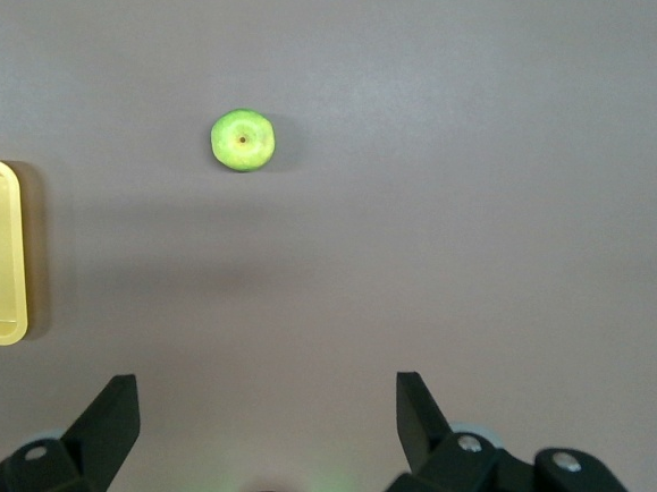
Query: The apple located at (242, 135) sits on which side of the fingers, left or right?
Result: left
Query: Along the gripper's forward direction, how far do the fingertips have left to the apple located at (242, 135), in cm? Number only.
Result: 38.9
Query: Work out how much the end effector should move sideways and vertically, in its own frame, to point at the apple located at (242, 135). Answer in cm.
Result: left by 5.2 / up by 12.1
